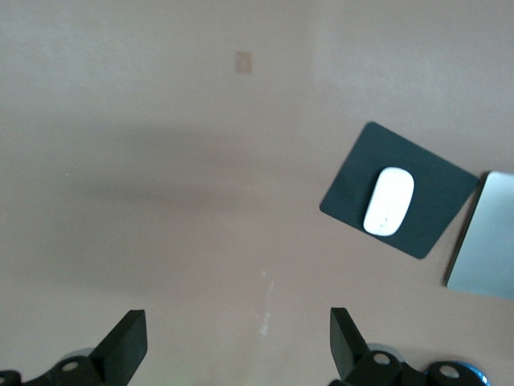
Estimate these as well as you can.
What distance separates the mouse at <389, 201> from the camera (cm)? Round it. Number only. 48
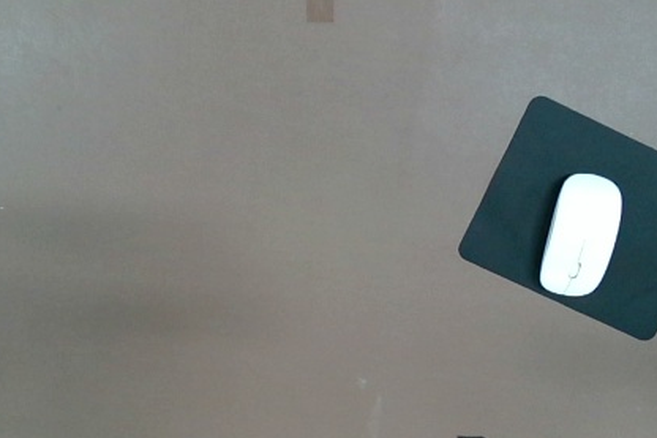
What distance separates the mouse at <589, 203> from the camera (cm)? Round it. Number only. 53
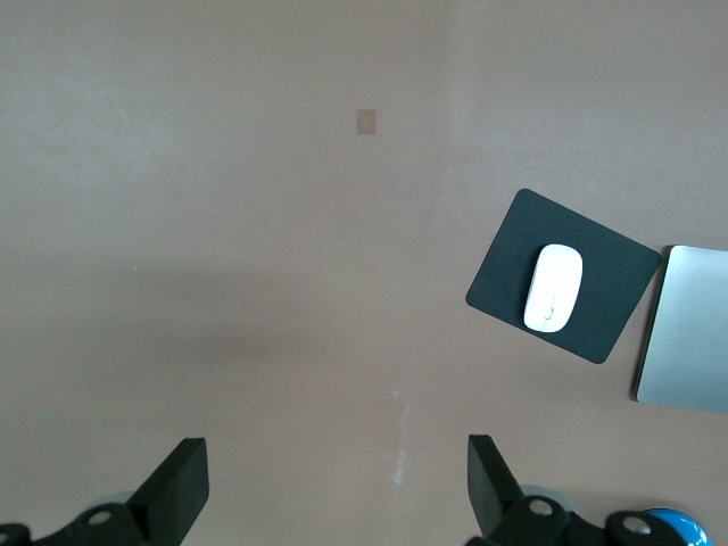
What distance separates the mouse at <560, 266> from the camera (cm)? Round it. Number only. 53
